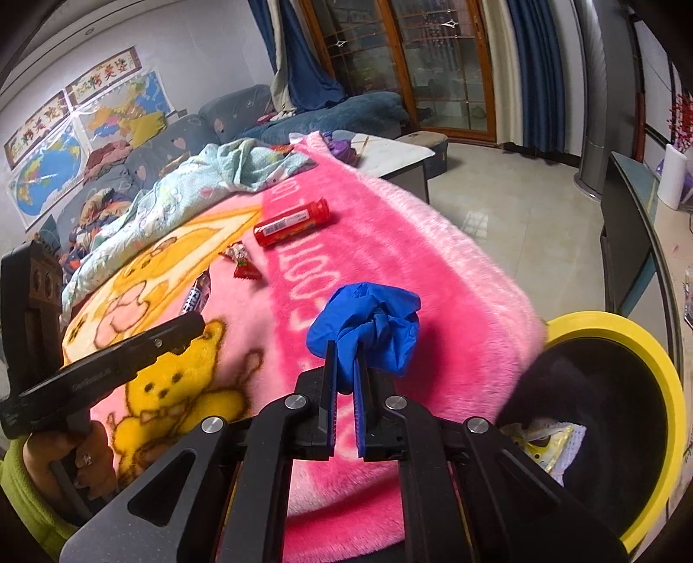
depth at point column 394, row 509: 13.6 cm.
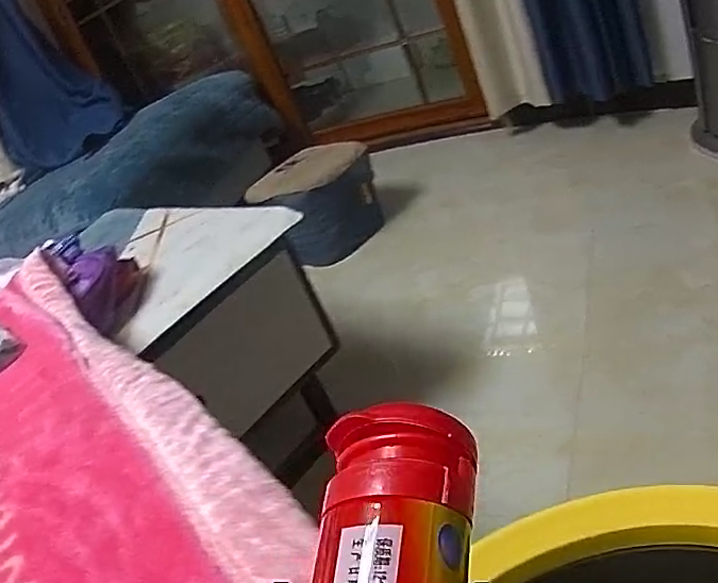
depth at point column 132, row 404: 39.4 cm.
